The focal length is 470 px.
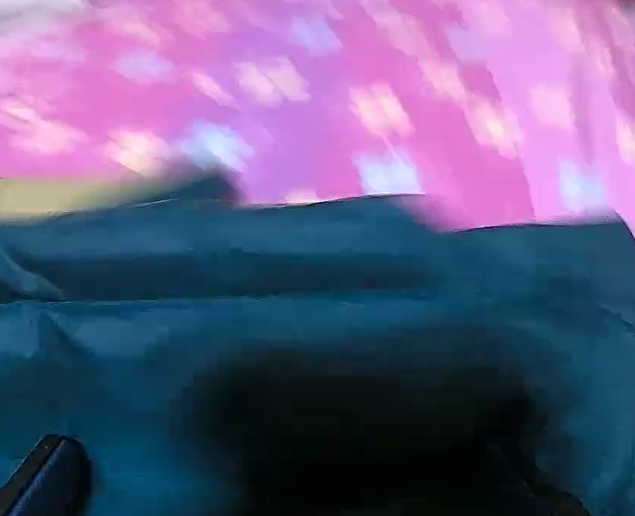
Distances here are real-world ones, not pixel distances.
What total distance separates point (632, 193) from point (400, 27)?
0.24 m

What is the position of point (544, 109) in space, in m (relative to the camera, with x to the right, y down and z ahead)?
(0.169, -0.112, 0.310)

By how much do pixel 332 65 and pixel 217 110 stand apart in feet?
0.33

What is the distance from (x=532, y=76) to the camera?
0.33 m

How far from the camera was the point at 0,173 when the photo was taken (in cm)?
25.5

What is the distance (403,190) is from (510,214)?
0.202 feet

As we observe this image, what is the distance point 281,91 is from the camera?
30.7cm

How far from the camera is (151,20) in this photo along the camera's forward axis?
1.361 ft

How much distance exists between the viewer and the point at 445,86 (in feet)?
1.05

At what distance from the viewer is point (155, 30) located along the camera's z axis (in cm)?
39.2

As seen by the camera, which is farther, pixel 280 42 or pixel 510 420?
pixel 280 42

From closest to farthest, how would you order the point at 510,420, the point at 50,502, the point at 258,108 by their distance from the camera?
the point at 50,502 → the point at 510,420 → the point at 258,108

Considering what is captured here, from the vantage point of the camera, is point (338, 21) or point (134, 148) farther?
point (338, 21)

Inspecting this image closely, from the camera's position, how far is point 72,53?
376mm

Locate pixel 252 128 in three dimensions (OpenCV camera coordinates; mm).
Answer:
(-38, -79, 277)

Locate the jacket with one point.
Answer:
(229, 343)

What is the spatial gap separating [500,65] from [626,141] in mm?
117

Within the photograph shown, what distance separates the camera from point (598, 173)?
0.883 feet
